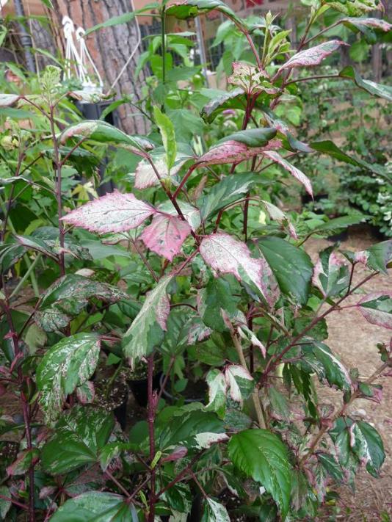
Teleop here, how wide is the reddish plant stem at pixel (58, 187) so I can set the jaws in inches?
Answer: 0.2 inches.
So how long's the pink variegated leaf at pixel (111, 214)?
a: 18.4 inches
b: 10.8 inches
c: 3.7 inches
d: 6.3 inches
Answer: c
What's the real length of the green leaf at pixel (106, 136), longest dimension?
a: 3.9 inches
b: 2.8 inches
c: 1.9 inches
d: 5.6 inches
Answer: a
